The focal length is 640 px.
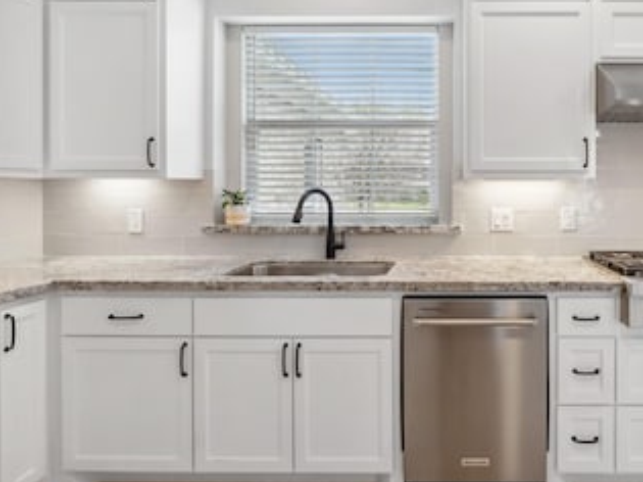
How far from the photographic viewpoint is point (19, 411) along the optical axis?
269 centimetres

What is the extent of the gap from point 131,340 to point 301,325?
2.23ft

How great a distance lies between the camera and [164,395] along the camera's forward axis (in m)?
2.80

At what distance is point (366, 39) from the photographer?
344cm

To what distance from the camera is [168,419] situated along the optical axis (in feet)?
9.19

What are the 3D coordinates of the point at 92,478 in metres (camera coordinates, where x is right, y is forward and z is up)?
(-0.90, 2.96, -0.97)

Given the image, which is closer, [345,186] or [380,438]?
[380,438]

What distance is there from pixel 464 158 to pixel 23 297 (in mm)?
1835

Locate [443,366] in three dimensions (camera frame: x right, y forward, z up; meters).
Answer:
(0.49, 2.55, -0.50)

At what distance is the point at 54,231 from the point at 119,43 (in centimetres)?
110

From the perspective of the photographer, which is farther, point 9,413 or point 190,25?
point 190,25

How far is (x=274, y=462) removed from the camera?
2.73 metres

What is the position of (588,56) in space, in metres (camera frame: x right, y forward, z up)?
(1.21, 2.71, 0.84)

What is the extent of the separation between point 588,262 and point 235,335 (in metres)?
1.66

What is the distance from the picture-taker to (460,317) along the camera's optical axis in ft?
8.28

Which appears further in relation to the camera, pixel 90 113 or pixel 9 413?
pixel 90 113

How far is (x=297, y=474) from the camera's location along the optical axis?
2.77 meters

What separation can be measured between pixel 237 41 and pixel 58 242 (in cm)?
140

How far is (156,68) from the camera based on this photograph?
10.2 ft

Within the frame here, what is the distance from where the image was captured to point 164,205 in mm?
3571

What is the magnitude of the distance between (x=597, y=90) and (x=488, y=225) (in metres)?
0.87
